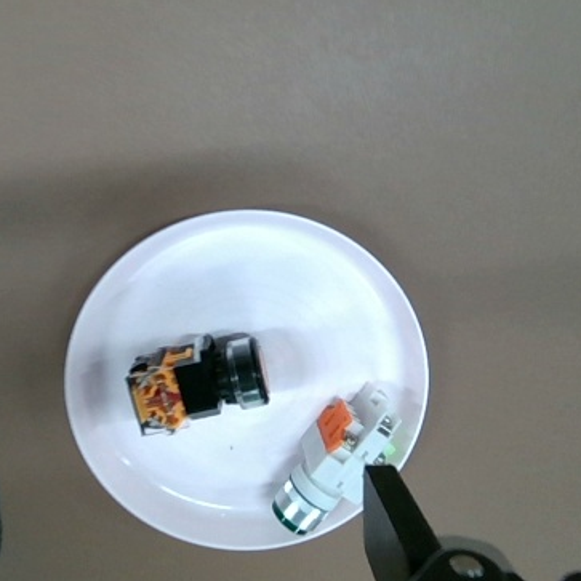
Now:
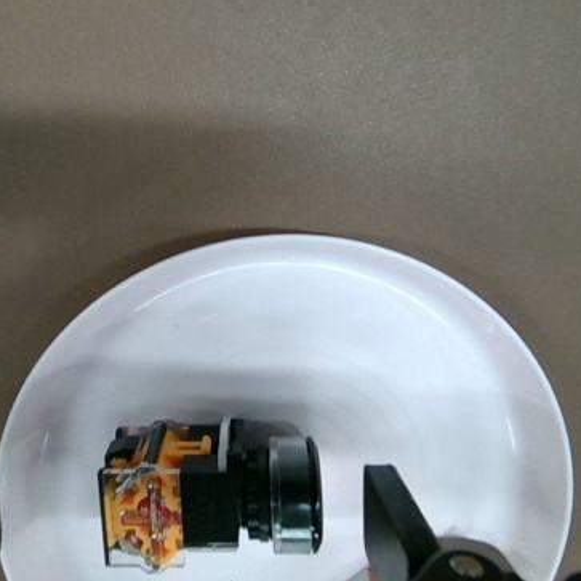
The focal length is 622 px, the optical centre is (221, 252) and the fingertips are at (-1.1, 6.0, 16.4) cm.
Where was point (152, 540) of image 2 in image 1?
[167, 415]
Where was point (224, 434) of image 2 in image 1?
[198, 342]
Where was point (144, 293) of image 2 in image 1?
[133, 267]
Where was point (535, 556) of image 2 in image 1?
[416, 388]
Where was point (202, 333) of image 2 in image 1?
[175, 285]
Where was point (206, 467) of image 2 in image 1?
[189, 362]
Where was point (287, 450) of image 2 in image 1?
[237, 347]
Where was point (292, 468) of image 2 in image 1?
[241, 356]
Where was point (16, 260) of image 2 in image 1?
[49, 262]
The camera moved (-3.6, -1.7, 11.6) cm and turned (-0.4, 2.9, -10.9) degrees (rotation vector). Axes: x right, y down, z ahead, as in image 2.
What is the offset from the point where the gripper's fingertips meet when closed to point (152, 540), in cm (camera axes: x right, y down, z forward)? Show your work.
Match in image 1: (167, 415)
Lens distortion: small
Without the rotation = (167, 415) rotated by (0.4, -2.9, 10.9) degrees = (106, 395)
Disparity in y = 395 - 540 = -145 px
Pixels from centre = 395 - 252 = 143 px
Depth = (focal length · move down - pixels from centre · move ahead) / disparity = (622 · (-1.7) - 143 · 11.6) / (-145) = (-1057.4 - 1658.8) / (-145) = -2716.2 / (-145) = 18.7 cm
Right of the camera = (x - centre x) · depth / focal length = (152 - 221) · 18.7 / 622 = -2.1 cm
Down from the camera = (y - centre y) · depth / focal length = (540 - 252) · 18.7 / 622 = 8.7 cm
Offset = (right, down, depth) - fingertips = (-2.1, 8.7, 18.7) - (-1.1, 6.0, 16.4) = (-1.0, 2.7, 2.3) cm
Between the fingers? no
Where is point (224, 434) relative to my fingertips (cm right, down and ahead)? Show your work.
Match in image 1: (198, 342)
Lens distortion: small
Without the rotation = (198, 342) rotated by (0.4, -2.9, 10.9) degrees = (150, 329)
Disparity in y = 329 - 434 = -105 px
Pixels from centre = 329 - 252 = 77 px
Depth = (focal length · move down - pixels from centre · move ahead) / disparity = (622 · (-1.7) - 77 · 11.6) / (-105) = (-1057.4 - 893.2) / (-105) = -1950.6 / (-105) = 18.6 cm
Right of the camera = (x - centre x) · depth / focal length = (224 - 221) · 18.6 / 622 = 0.1 cm
Down from the camera = (y - centre y) · depth / focal length = (434 - 252) · 18.6 / 622 = 5.4 cm
Offset = (right, down, depth) - fingertips = (0.1, 5.4, 18.6) - (-1.1, 6.0, 16.4) = (1.2, -0.6, 2.2) cm
Between the fingers? no
